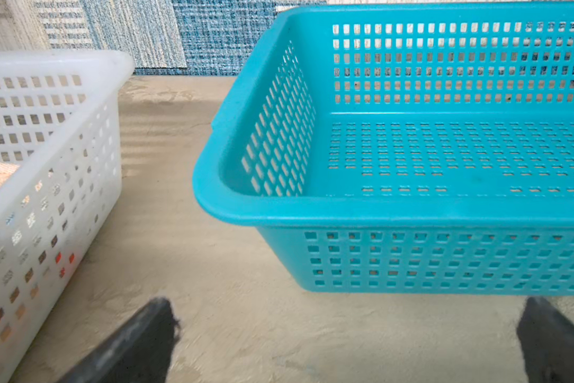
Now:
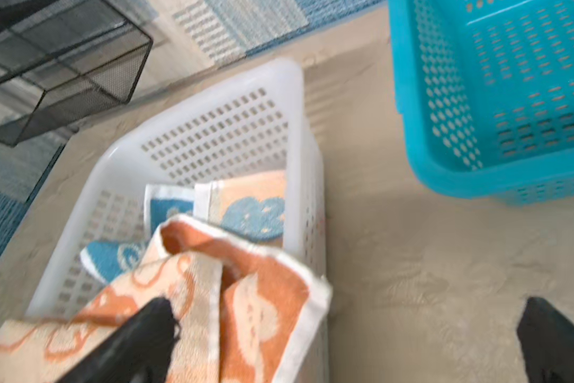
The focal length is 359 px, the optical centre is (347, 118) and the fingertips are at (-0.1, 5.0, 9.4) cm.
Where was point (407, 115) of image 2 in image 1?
[219, 131]
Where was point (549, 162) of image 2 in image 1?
[335, 203]
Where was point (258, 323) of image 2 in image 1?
out of view
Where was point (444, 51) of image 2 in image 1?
[297, 116]
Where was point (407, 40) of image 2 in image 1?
[257, 74]
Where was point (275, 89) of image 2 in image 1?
[93, 81]
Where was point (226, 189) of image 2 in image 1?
out of view
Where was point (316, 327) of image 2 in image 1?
out of view
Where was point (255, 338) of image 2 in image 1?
out of view
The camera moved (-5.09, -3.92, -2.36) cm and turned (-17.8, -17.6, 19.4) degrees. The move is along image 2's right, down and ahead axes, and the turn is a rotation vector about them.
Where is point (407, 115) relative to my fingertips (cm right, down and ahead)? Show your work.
Same point in image 1: (219, 131)
Lens distortion: small
Corrected for the turn = (219, 131) rotated by (17.8, 17.6, -19.4) degrees = (324, 44)
Parallax in x = 324 - 407 = -83 px
Pixels from centre = 324 - 347 = -23 px
Depth = (focal length * move right - pixels from centre * move ahead) / parallax = (359 * (-5.09) - (-23) * (-2.36)) / (-83) = (-1827.31 - 54.28) / (-83) = -1881.59 / (-83) = 22.7 cm
Right of the camera = (x - centre x) * depth / focal length = (407 - 347) * 22.7 / 359 = 3.8 cm
Down from the camera = (y - centre y) * depth / focal length = (115 - 118) * 22.7 / 359 = -0.2 cm
From the fingertips = (right, down, depth) - fingertips = (3.8, -0.2, 22.7) - (-0.1, 5.0, 9.4) = (3.9, -5.2, 13.3) cm
Would the fingertips close on that exact spot? no
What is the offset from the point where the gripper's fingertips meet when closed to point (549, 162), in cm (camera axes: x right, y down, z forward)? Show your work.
Same point in image 1: (335, 203)
Lens distortion: small
Corrected for the turn = (335, 203) rotated by (17.8, 17.6, -19.4) degrees = (456, 72)
Parallax in x = 456 - 549 = -93 px
Pixels from centre = 456 - 347 = 109 px
Depth = (focal length * move right - pixels from centre * move ahead) / parallax = (359 * (-5.09) - 109 * (-2.36)) / (-93) = (-1827.31 - (-257.24)) / (-93) = -1570.07 / (-93) = 16.9 cm
Right of the camera ~ 9.5 cm
Down from the camera ~ 1.9 cm
From the fingertips = (right, down, depth) - fingertips = (9.5, 1.9, 16.9) - (-0.1, 5.0, 9.4) = (9.6, -3.1, 7.5) cm
Would the fingertips close on that exact spot? no
